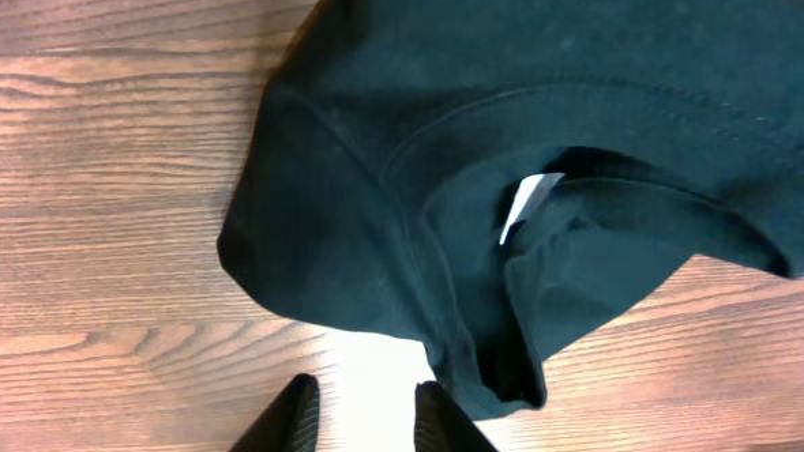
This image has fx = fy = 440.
[INFO] vertical TCP jog to the shirt at pixel column 477, row 172 in wrist frame: 0.9 cm up
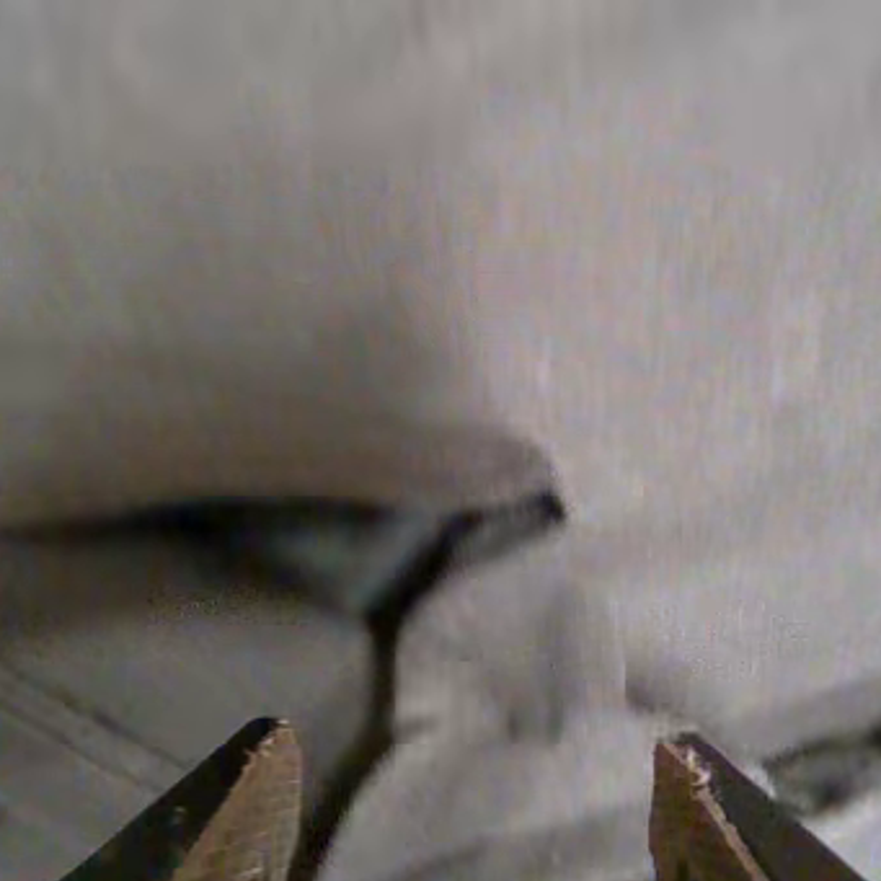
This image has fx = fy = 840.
[INFO] vertical TCP jog to the fabric at pixel column 685, row 308 in wrist frame: 2.7 cm up
